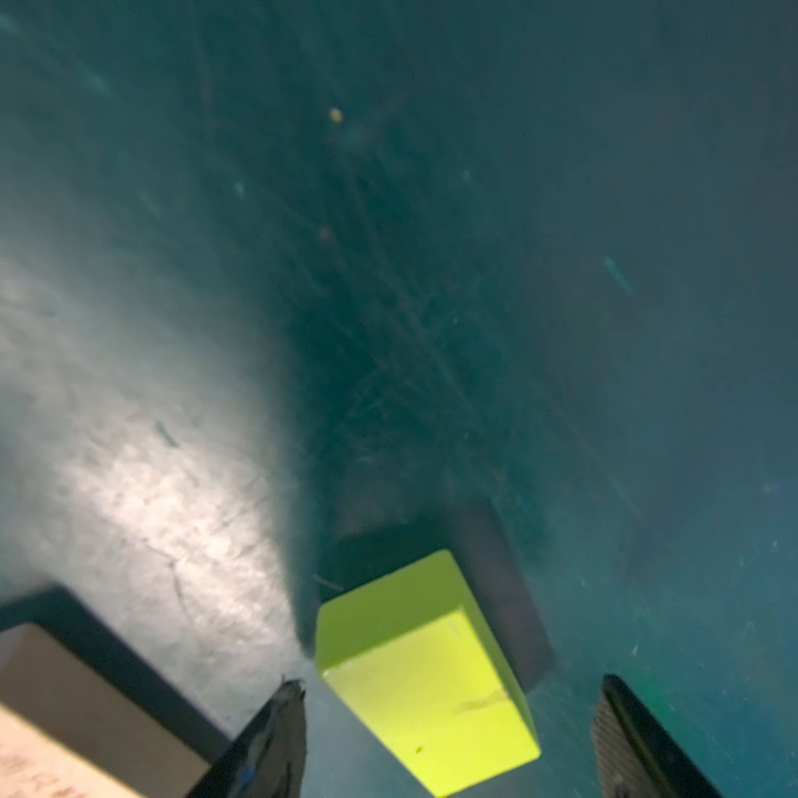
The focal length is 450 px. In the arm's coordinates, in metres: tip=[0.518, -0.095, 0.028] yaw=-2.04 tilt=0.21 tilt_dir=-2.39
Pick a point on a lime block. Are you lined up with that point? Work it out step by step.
Lime block: at (426, 676)
Going straight down, the gripper lands at: (454, 667)
Error right in the picture: about -0.007 m
Error up in the picture: about 0.011 m, ignoring height (the point only appears below the landing spot because of the viewpoint)
Picture right, in the arm's axes = (cos(yaw), sin(yaw)) = (cos(-2.04), sin(-2.04)) = (-0.452, -0.892)
Picture up, in the arm's axes = (-sin(yaw), cos(yaw)) = (0.892, -0.452)
Move = error right * picture right + error up * picture up = -0.007 * (-0.452, -0.892) + 0.011 * (0.892, -0.452) = (0.013, 0.001) m
Target = tip + move = (0.518, -0.095) + (0.013, 0.001) = (0.531, -0.094) m
Length of the move = sqrt(0.013^2 + 0.001^2) = 0.013 m
Lined up (within 0.02 m)? 0.013 < 0.02, so yes
